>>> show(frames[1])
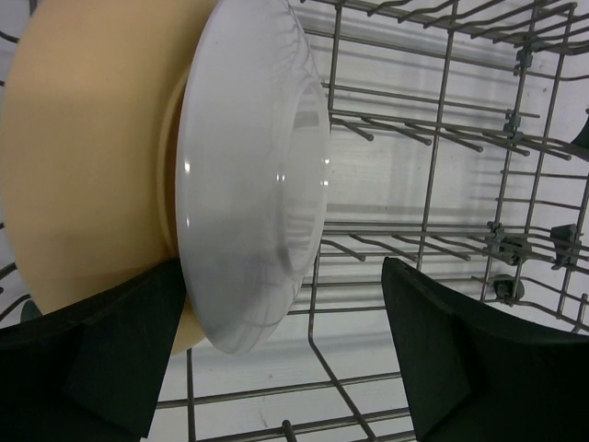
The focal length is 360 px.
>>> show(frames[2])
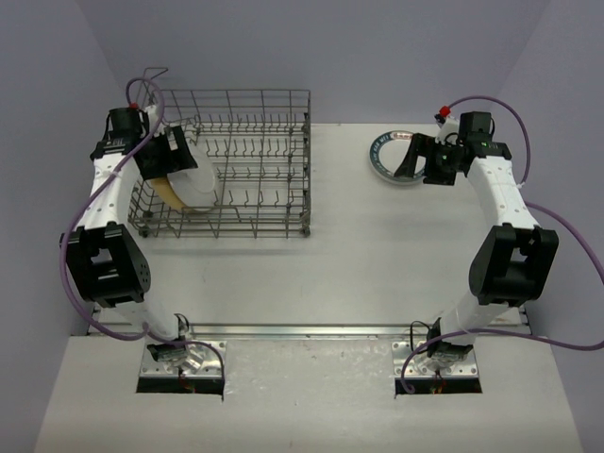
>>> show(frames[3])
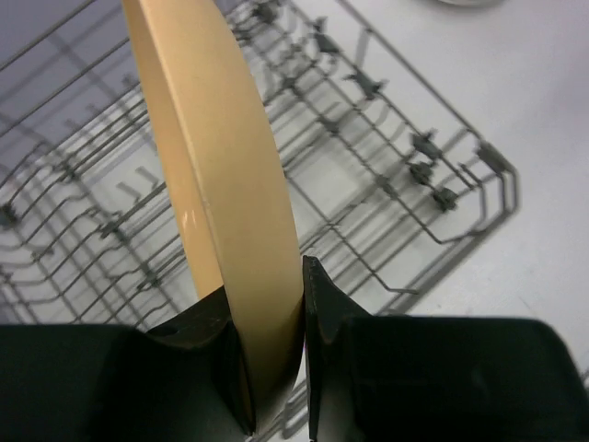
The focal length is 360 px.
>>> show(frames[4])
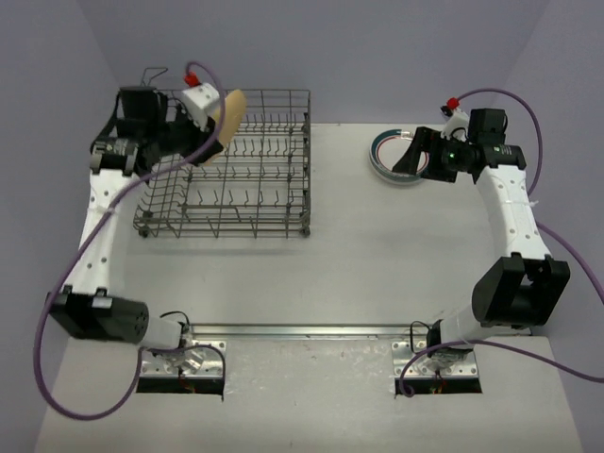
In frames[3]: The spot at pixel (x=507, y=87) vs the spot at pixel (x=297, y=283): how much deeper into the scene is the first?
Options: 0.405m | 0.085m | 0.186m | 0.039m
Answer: 0.405m
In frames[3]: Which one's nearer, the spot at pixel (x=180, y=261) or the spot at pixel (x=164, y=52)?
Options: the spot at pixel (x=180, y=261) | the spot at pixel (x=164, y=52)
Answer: the spot at pixel (x=164, y=52)
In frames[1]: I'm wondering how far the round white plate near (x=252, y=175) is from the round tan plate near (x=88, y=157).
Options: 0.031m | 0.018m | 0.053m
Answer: 0.053m
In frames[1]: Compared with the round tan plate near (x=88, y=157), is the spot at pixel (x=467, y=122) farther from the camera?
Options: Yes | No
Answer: Yes
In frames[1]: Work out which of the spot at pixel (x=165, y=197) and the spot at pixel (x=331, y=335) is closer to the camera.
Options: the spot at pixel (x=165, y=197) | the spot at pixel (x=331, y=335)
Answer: the spot at pixel (x=165, y=197)
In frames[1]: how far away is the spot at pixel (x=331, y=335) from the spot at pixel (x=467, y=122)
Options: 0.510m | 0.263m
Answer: 0.263m
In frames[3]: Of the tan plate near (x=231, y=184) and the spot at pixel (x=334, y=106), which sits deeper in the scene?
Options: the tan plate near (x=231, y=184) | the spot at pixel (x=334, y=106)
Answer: the spot at pixel (x=334, y=106)
